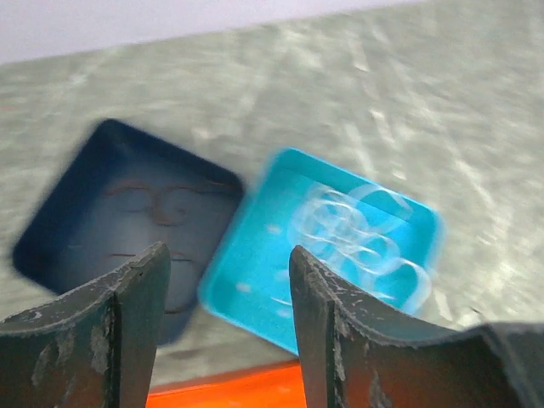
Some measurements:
The range from the camera to the point at (219, 378) is 0.350 m.
In this image, the depth of the point at (18, 209) is roughly 0.398 m.
Seen from the camera, the point at (352, 150) lies at a depth of 0.450 m.
In the comparison between the point at (324, 376) and the point at (354, 146), the closer to the camera is the point at (324, 376).
Looking at the point at (128, 308) and the point at (325, 175), what sits nearer the lens is the point at (128, 308).
